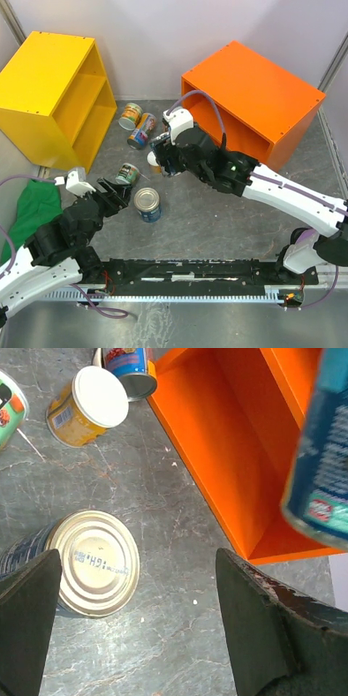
Q1. Check the photo: how much farther is point x=194, y=415 than the yellow white-lidded can at x=88, y=405 (inches)? Just the number.
A1. 8.9

Q2. Kindly provide the distance between point x=194, y=415 and the yellow white-lidded can at x=88, y=405. Answer in inches. Just the number.
A2. 10.3

Q3. How far apart, point to point, are point x=102, y=471 and point x=247, y=445 (inches)? Just the number.
A3. 13.4

Q4. Give me the depth of point x=285, y=632. Answer in inches. Just the number.
A4. 3.1

Q5. For the log: distance between point x=282, y=445 and point x=184, y=491 (inches)? Just the number.
A5. 10.7

Q6. What's the distance from my viewpoint to point x=102, y=471 (inches)? Just the number.
A6. 16.6

